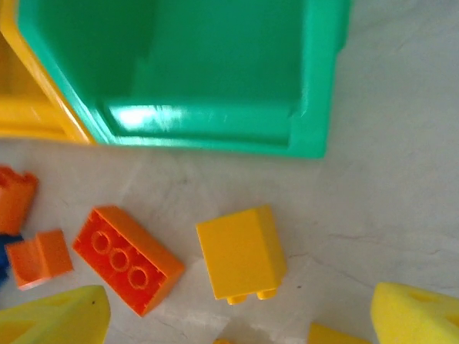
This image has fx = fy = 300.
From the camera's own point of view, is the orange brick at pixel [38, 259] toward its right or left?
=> left
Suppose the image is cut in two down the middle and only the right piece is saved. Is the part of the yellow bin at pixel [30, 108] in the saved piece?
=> no
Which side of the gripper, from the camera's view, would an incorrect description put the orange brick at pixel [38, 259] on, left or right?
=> right
